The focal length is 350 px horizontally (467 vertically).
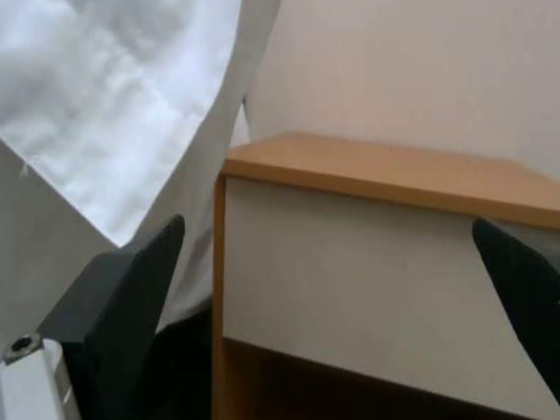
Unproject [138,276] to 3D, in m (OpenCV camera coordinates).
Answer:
(-0.038, 0.014, 0.096)

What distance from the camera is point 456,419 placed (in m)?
0.629

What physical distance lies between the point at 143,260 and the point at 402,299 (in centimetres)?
29.5

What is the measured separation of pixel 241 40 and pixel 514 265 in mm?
117

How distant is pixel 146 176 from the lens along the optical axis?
13.5 centimetres

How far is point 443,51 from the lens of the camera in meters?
0.582

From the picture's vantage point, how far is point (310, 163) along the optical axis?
1.206 feet

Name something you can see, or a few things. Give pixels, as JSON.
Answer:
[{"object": "table", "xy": [410, 176]}]

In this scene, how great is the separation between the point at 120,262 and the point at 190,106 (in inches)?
2.50

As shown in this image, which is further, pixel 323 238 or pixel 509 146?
pixel 509 146

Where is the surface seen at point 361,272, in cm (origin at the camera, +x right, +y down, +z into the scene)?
(8.2, 4.7, 34.7)

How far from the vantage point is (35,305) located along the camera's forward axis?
0.189m

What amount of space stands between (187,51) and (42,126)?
0.058 meters

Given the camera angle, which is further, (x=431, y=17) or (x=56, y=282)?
(x=431, y=17)

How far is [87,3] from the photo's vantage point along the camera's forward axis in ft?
0.445

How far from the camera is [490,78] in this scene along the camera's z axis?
56.7 cm

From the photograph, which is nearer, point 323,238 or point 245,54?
point 245,54

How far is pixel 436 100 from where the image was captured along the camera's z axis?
597mm
